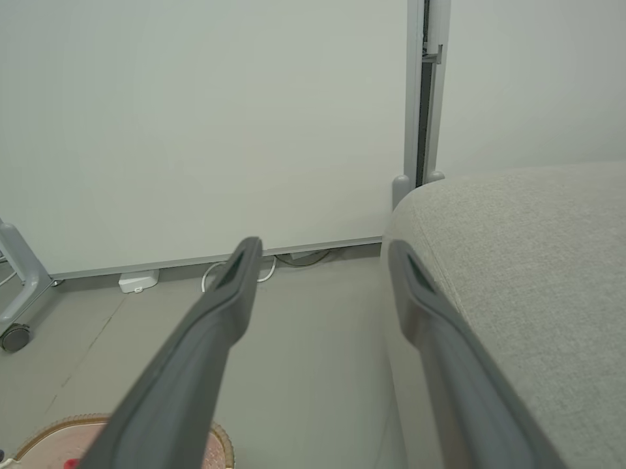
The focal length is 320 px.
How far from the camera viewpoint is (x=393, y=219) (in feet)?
1.536

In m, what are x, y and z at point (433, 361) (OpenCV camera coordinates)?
(0.026, 0.028, 0.068)

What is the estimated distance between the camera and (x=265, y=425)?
536mm

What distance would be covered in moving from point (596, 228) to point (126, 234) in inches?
35.21

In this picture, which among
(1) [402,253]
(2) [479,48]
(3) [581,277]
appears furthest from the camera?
(2) [479,48]

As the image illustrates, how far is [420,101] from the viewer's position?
0.647m

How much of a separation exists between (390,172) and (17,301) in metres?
0.953

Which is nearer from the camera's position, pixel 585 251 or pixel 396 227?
pixel 585 251

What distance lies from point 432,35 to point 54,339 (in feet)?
3.501

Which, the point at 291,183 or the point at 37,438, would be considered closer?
the point at 37,438

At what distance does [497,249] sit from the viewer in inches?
11.39

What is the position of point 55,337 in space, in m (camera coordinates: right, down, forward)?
(-0.622, 0.248, 0.775)

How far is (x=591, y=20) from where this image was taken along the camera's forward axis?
0.536m

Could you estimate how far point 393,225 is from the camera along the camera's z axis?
456mm

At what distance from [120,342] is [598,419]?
0.837 meters

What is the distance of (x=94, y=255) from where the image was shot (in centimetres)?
83.5

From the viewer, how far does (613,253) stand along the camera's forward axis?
0.809ft

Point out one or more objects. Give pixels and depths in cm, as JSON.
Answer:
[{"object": "tall pale panel", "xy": [206, 131], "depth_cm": 66.3}, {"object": "castor", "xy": [15, 338], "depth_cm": 74.8}]
